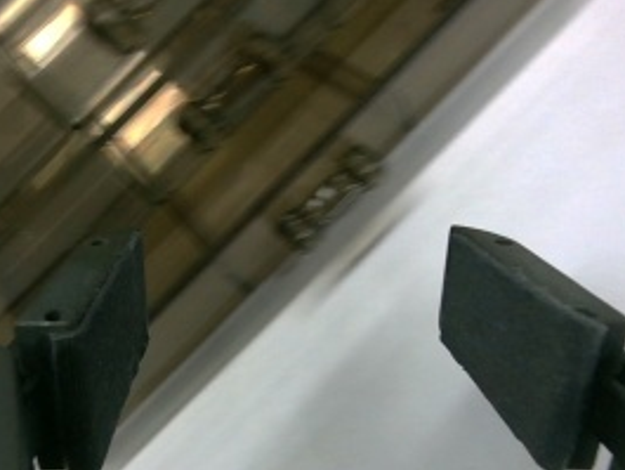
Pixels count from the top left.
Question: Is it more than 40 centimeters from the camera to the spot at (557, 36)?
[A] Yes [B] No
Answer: [B]

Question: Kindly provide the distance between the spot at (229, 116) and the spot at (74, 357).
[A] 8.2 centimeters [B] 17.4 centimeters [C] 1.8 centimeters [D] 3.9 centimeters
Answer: [A]

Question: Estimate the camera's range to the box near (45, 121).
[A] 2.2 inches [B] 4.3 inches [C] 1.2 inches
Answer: [B]

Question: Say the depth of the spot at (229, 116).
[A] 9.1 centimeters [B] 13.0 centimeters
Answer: [B]

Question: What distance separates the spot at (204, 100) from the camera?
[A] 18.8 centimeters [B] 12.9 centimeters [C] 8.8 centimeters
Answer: [B]

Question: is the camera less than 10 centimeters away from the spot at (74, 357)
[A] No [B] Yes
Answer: [B]

